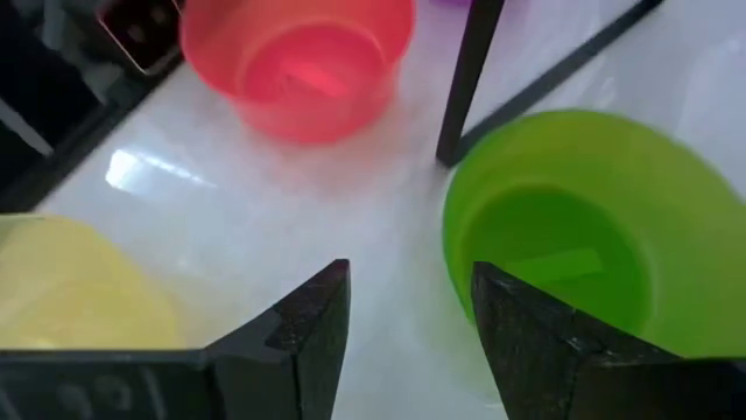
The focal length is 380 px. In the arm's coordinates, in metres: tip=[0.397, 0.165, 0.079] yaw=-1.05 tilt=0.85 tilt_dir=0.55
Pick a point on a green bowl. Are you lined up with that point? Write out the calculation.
Green bowl: pixel (584, 257)
Going straight down, the gripper lands at: (406, 323)
Gap right in the picture ≈ 0.086 m
Gap up in the picture ≈ 0.030 m
Picture right, in the arm's axes = (cos(yaw), sin(yaw)) = (cos(-1.05), sin(-1.05)) = (0.498, -0.867)
Picture up, in the arm's axes = (-sin(yaw), cos(yaw)) = (0.867, 0.498)
Move = gap right × picture right + gap up × picture up = 0.086 × (0.498, -0.867) + 0.030 × (0.867, 0.498) = (0.069, -0.060) m
New position = tip + move = (0.397, 0.165) + (0.069, -0.060) = (0.466, 0.105) m
Distance to move = √(0.069² + (-0.060)²) = 0.091 m
Lined up (within 0.02 m)? 0.091 ≥ 0.02, so no
